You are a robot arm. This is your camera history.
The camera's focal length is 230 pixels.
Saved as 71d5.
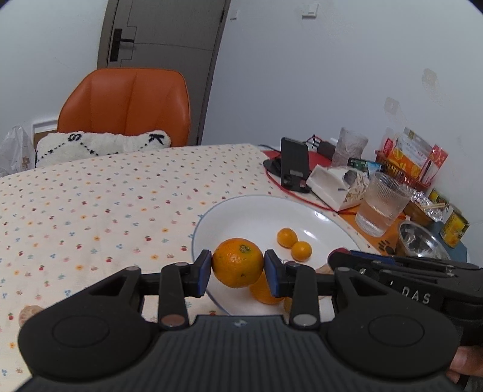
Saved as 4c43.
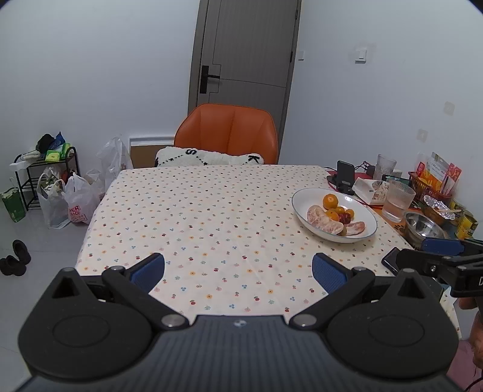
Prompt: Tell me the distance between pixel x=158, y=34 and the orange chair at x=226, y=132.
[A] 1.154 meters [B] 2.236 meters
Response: A

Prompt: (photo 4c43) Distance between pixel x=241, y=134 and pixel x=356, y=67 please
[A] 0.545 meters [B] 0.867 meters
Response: B

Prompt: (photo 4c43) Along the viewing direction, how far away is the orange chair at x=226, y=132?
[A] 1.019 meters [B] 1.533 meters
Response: A

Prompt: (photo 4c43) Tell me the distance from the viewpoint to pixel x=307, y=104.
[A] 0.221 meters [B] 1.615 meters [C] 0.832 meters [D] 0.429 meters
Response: B

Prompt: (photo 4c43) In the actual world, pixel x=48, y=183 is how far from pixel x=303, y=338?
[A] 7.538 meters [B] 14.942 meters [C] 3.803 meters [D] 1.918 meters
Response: D

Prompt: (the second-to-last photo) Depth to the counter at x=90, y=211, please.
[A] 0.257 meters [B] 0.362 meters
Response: A

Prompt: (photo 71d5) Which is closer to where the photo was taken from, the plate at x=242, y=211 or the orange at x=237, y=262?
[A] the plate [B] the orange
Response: B

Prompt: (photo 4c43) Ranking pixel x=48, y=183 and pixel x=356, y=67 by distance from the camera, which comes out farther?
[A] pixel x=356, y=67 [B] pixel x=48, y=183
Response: B

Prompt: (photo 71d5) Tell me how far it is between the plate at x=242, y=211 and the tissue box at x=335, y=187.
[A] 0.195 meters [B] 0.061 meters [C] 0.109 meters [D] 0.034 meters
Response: A

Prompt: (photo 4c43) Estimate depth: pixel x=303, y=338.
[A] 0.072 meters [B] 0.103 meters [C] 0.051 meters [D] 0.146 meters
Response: C

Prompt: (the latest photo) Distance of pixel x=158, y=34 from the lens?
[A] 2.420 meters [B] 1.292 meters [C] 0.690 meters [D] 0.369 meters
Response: B

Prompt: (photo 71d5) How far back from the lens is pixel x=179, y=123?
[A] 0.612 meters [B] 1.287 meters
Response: A

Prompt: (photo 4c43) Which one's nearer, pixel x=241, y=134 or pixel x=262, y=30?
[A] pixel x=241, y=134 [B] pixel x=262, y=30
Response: A

